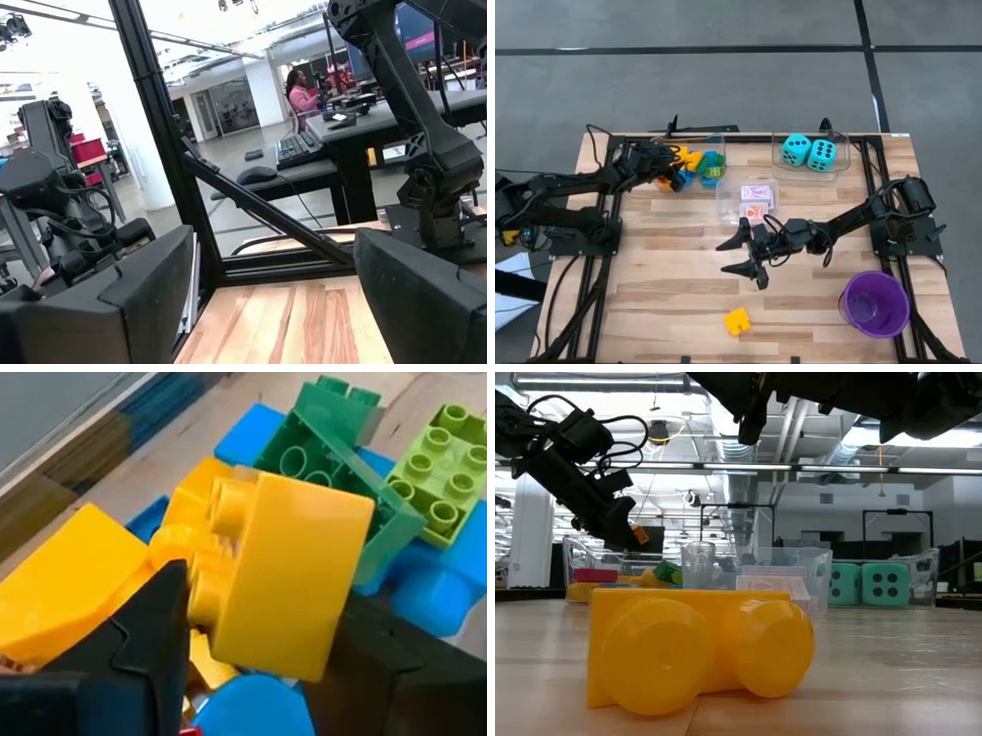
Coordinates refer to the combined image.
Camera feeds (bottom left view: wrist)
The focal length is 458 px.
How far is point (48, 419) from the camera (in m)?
1.57
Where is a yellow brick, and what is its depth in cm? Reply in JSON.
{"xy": [282, 569], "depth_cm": 7.7}
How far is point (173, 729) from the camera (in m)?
0.08
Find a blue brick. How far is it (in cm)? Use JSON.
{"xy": [451, 562], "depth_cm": 17.7}
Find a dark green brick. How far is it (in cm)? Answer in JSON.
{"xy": [324, 442], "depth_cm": 17.0}
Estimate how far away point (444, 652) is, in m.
0.06
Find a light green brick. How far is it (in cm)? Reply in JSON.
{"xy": [458, 456], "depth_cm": 17.7}
